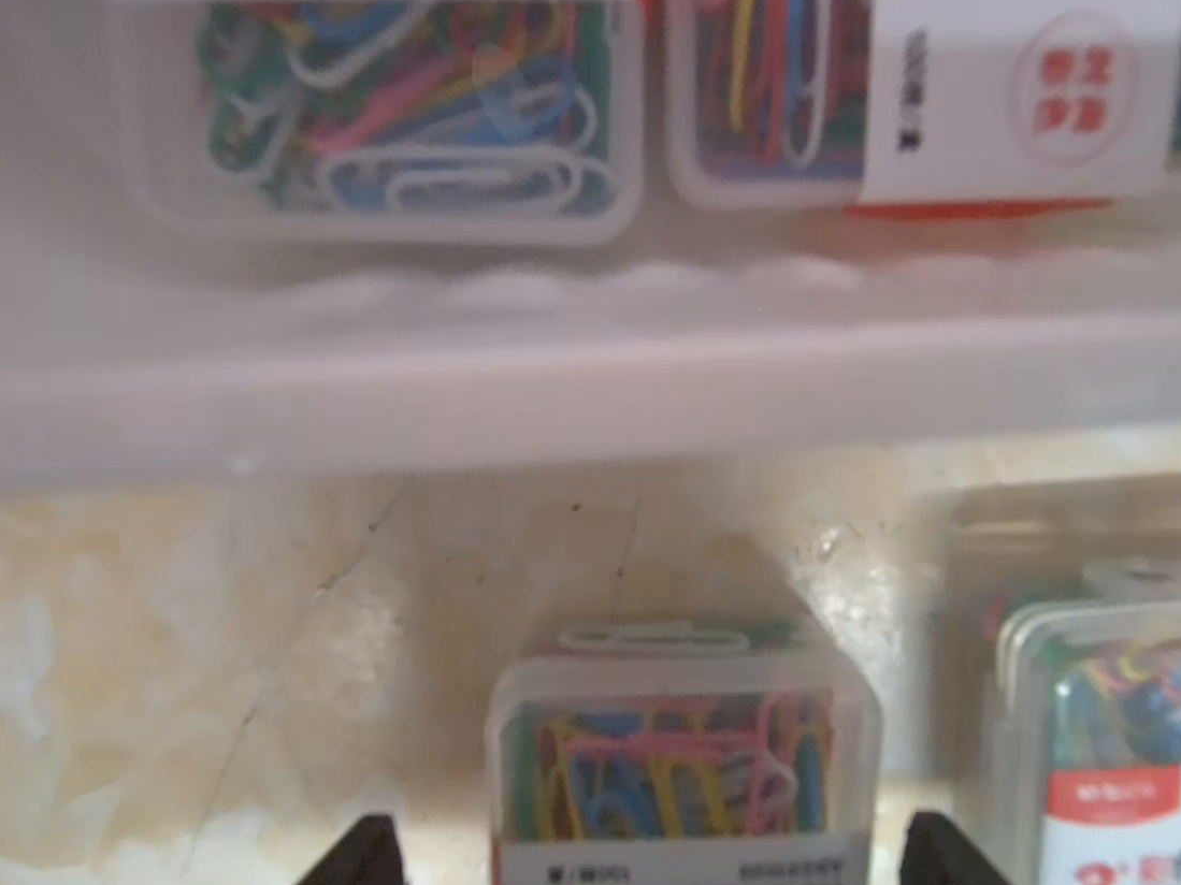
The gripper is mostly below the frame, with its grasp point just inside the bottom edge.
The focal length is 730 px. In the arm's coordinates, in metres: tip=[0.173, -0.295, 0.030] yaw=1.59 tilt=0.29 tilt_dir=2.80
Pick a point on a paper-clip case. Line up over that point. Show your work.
Paper-clip case: at (687, 756)
Where the gripper would land: (647, 853)
Error right in the picture ≈ 0.005 m
Error up in the picture ≈ 0.012 m
Picture right, in the arm's axes = (cos(yaw), sin(yaw)) = (cos(1.59), sin(1.59)) = (-0.019, 1.000)
Picture up, in the arm's axes = (-sin(yaw), cos(yaw)) = (-1.000, -0.019)
Move = error right × picture right + error up × picture up = 0.005 × (-0.019, 1.000) + 0.012 × (-1.000, -0.019) = (-0.012, 0.005) m
Goal = tip + move = (0.173, -0.295) + (-0.012, 0.005) = (0.161, -0.290) m
Distance to move = √((-0.012)² + 0.005²) = 0.013 m
Lined up to begin with (within 0.02 m)? 0.013 < 0.02, so yes
